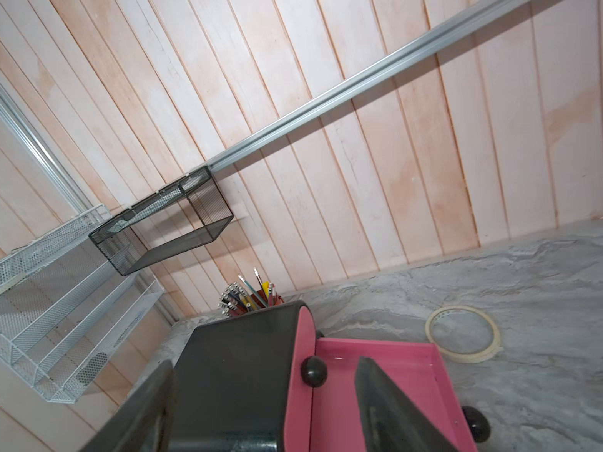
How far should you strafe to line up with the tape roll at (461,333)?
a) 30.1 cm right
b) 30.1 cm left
a) 30.1 cm right
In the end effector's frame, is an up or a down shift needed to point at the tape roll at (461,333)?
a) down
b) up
a) down
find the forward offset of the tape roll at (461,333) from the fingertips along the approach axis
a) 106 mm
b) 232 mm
b) 232 mm
